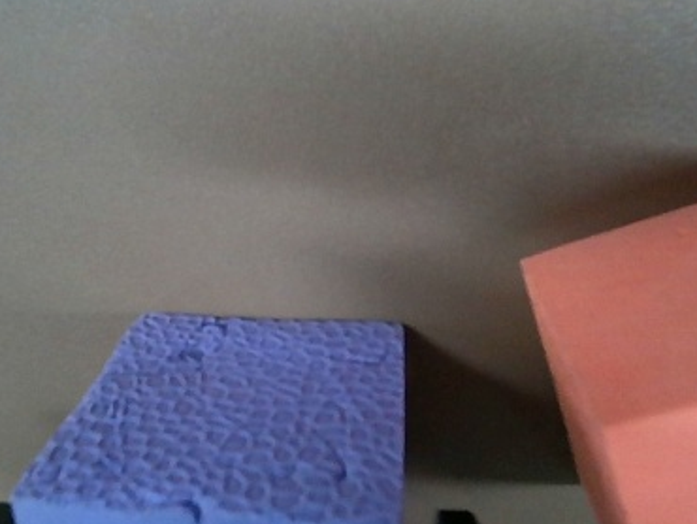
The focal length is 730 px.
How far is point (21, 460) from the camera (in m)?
0.184
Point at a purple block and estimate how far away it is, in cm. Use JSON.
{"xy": [236, 521], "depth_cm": 10.7}
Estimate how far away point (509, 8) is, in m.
0.128
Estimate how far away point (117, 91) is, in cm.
14.3
